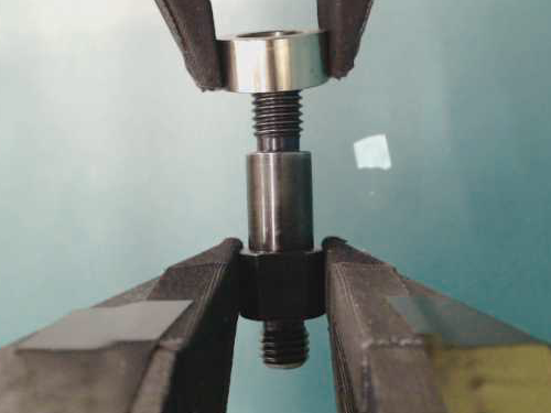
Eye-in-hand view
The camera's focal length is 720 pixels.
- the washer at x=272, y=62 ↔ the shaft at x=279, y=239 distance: 4 cm
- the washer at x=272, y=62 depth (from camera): 13 cm
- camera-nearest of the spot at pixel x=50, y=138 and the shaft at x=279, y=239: The shaft at x=279, y=239
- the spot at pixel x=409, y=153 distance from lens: 23 cm
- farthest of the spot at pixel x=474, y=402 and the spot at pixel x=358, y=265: The spot at pixel x=358, y=265
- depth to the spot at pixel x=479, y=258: 22 cm
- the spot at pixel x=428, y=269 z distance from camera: 22 cm
